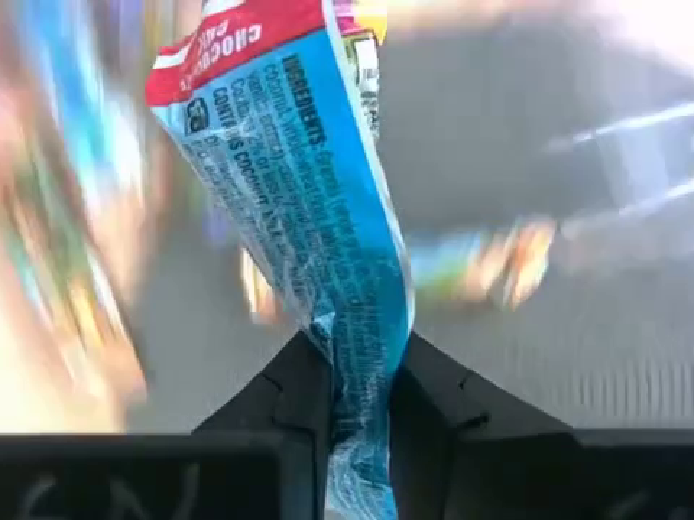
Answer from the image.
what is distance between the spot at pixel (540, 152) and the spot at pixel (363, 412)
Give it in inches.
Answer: 7.8
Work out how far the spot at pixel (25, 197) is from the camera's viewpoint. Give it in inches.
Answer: 8.9
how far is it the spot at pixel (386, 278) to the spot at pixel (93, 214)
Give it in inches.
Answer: 8.2
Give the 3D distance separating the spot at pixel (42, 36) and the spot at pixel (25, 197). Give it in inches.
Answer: 3.3
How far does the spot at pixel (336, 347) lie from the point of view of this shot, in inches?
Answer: 3.2
